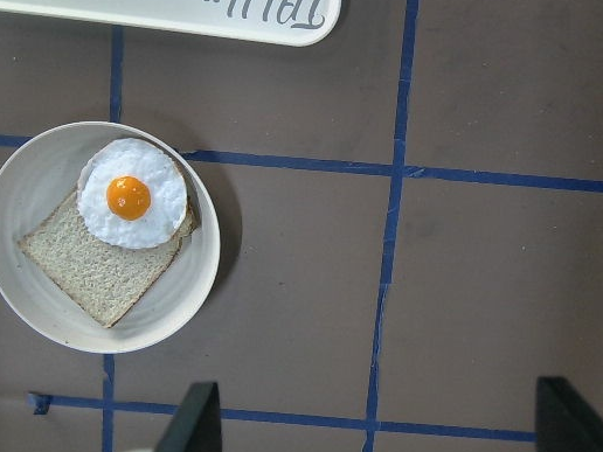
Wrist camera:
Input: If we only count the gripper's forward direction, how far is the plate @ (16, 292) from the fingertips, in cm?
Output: around 30.5 centimeters
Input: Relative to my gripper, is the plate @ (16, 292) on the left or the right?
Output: left
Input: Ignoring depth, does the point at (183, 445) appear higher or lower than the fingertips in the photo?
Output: lower
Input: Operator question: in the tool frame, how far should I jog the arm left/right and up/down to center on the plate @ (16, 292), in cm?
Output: left: 28.9 centimeters and down: 5.9 centimeters
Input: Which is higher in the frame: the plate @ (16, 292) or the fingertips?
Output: the plate @ (16, 292)
